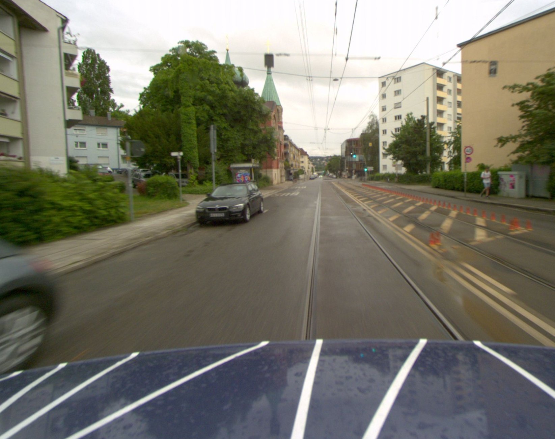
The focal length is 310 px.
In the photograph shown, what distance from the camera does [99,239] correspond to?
9.48m

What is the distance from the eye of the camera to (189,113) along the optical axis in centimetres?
2615

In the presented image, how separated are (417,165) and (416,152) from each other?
73.4 inches

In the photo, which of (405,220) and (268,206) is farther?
(268,206)

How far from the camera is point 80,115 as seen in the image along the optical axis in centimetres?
2753

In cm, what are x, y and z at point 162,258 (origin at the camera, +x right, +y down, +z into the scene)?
(-249, 82, 739)

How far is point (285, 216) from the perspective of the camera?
13.2 m

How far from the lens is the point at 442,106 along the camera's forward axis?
193 feet

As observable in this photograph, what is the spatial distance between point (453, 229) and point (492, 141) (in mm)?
18781

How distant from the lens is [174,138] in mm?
26029

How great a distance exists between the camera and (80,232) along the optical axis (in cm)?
1018

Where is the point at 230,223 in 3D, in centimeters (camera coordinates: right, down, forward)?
(-147, 9, 1069)

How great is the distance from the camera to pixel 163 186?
66.5 ft

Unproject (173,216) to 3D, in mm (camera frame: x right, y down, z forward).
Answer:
(-4377, -197, 14131)

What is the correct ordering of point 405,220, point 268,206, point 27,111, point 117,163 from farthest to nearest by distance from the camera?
1. point 117,163
2. point 27,111
3. point 268,206
4. point 405,220

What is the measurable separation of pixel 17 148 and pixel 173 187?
12174 millimetres

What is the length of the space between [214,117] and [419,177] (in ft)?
84.0

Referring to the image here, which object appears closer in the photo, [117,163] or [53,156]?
[53,156]

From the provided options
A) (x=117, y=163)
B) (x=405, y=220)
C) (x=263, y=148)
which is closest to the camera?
(x=405, y=220)

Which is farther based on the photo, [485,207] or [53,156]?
[53,156]

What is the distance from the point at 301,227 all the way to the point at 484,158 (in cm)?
2073

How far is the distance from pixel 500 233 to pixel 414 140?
34.4 metres

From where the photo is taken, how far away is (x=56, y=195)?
31.6 feet
